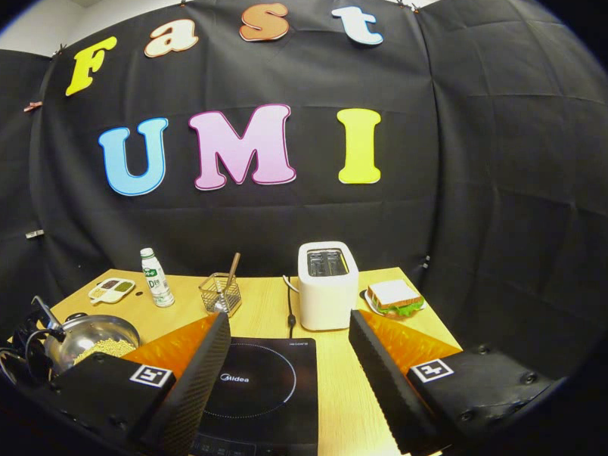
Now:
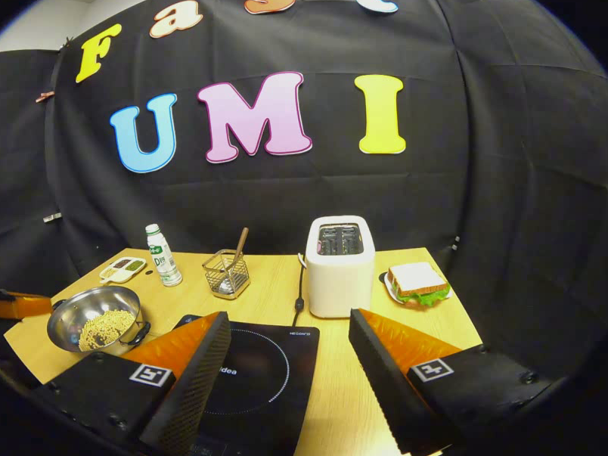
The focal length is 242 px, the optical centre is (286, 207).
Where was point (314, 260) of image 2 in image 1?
[306, 281]
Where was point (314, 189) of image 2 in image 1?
[296, 216]
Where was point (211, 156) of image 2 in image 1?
[200, 183]
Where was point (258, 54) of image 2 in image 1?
[249, 83]
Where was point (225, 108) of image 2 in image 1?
[215, 137]
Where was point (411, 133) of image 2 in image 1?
[385, 164]
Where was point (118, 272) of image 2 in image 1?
[107, 293]
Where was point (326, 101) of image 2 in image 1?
[310, 134]
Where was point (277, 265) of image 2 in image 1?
[265, 287]
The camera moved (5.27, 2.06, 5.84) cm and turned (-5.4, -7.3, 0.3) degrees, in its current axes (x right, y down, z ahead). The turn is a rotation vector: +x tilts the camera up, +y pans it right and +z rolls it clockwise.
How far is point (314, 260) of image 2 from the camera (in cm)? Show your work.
In image 1: (306, 281)
Lens distortion: too large to triangulate
Depth by eye ≈ 38.6 cm
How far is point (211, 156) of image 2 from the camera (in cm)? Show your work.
In image 1: (200, 183)
Lens distortion: too large to triangulate
Depth by eye ≈ 77.6 cm
